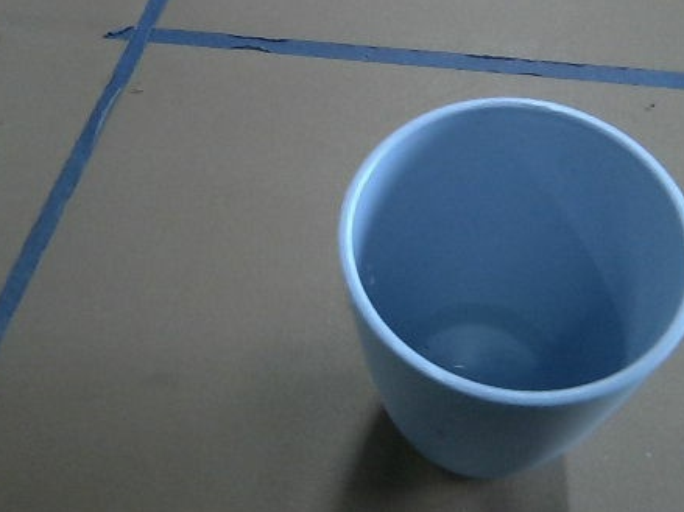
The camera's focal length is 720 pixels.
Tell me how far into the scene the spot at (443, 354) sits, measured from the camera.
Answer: approximately 24.8 centimetres
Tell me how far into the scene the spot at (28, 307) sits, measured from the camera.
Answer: approximately 27.5 centimetres
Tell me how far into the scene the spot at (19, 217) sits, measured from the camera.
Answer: approximately 29.7 centimetres
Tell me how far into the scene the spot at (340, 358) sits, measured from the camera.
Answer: approximately 25.5 centimetres
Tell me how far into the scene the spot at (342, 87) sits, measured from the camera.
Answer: approximately 32.2 centimetres
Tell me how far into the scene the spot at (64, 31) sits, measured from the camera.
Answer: approximately 35.5 centimetres
